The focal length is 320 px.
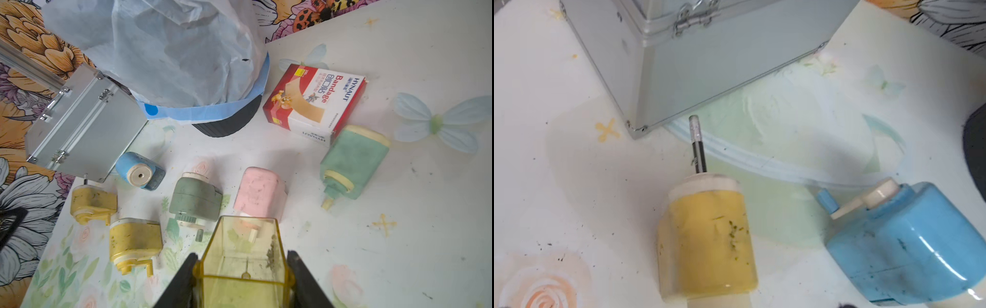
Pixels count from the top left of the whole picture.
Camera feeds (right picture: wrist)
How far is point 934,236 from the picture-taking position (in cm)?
23.2

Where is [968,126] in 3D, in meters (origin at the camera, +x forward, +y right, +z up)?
(0.415, 0.246, 0.029)

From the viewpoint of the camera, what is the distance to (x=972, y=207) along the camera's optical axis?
14.72 inches

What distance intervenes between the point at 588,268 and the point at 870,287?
211 millimetres

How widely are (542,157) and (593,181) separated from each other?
4.6cm

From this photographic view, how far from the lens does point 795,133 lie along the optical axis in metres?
0.34

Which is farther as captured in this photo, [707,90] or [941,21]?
[941,21]

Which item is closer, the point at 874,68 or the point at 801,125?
the point at 801,125

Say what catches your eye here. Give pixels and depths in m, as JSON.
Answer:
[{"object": "glossy blue plastic sharpener", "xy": [903, 245], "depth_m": 0.235}, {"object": "yellow plastic sharpener", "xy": [705, 249], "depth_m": 0.172}]

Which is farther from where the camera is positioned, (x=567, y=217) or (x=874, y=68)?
(x=874, y=68)

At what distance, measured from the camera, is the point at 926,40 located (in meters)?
0.48

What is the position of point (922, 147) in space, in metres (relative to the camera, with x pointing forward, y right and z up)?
(0.389, 0.188, 0.008)

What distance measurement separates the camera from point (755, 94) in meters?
0.34

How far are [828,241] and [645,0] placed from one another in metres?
0.23

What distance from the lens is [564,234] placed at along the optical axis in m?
0.22

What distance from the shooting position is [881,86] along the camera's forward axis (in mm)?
411

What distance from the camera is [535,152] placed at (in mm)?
238

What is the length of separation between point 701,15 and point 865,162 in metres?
0.23
